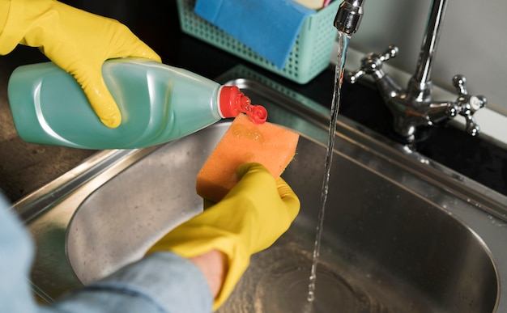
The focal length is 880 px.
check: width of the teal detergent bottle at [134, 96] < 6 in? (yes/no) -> yes
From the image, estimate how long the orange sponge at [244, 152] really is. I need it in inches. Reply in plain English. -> Looks like 4.2 in.
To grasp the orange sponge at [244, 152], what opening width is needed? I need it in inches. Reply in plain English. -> Maybe 2.6 in.
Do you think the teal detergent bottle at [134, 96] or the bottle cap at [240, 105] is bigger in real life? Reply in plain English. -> my pick is the teal detergent bottle
